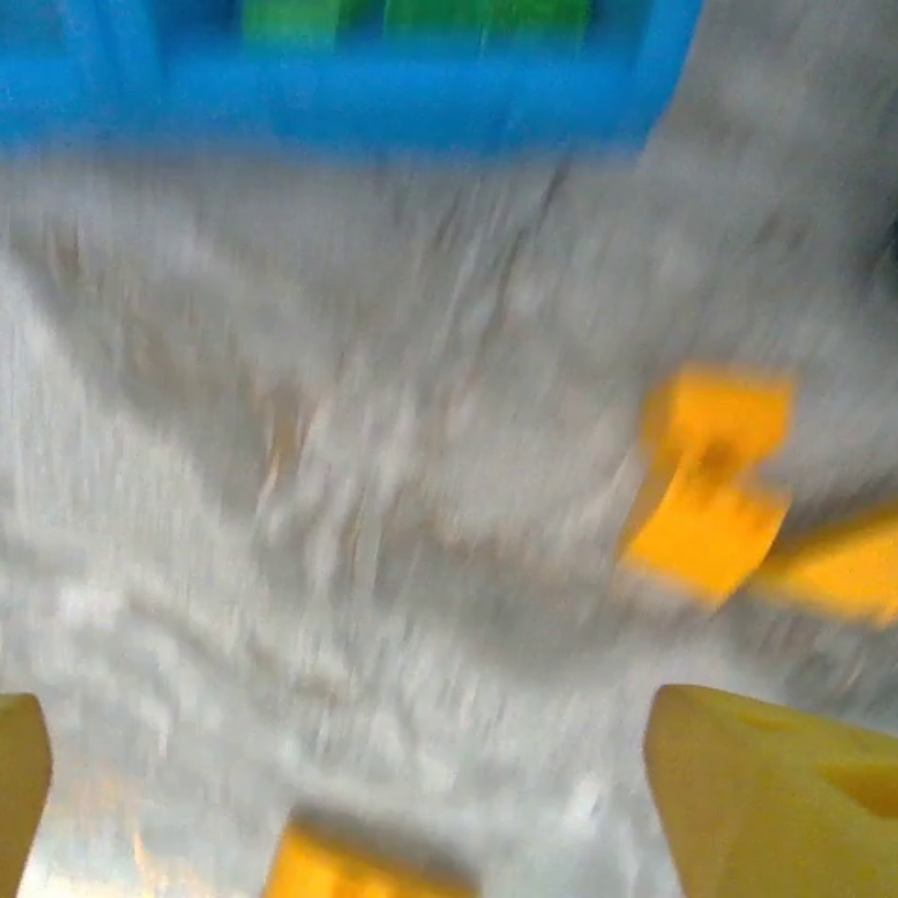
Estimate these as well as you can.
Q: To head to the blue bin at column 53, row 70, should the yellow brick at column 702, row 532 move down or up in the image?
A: up
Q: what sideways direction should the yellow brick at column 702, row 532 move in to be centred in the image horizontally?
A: left
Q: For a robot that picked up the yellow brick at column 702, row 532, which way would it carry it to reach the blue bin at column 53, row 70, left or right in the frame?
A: left
